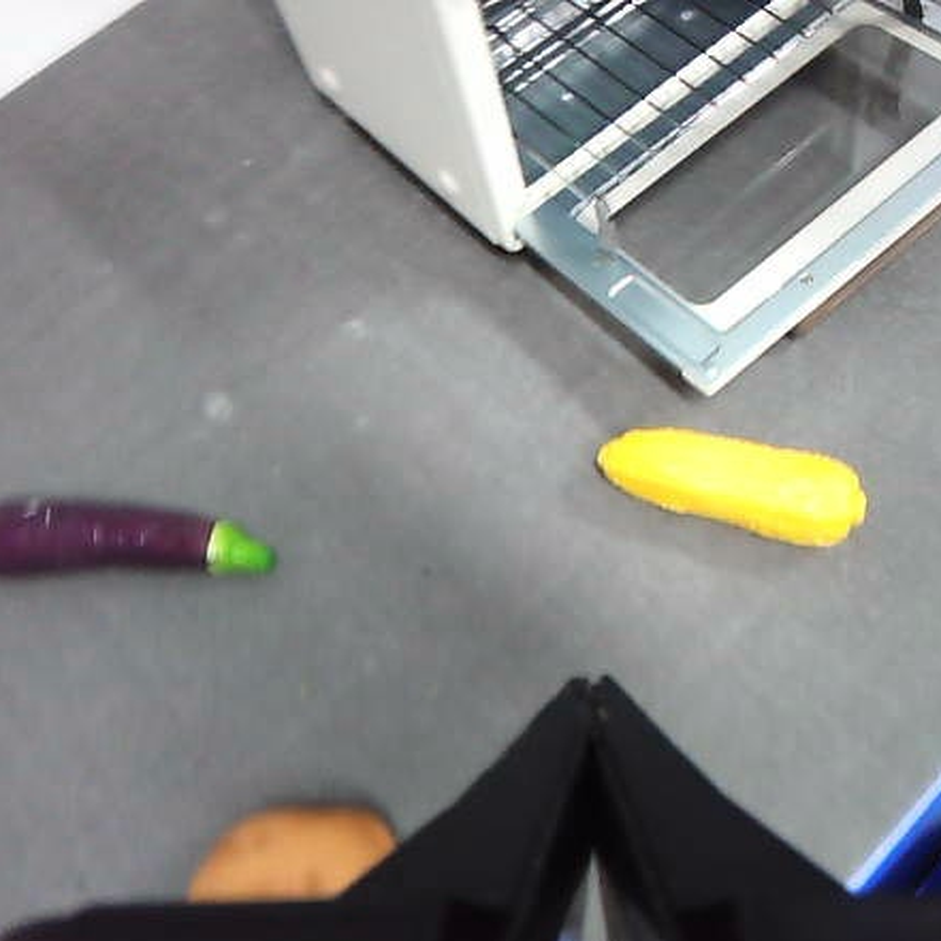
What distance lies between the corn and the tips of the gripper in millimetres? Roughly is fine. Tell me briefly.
Distance from the fingertips to the corn: 352 mm.
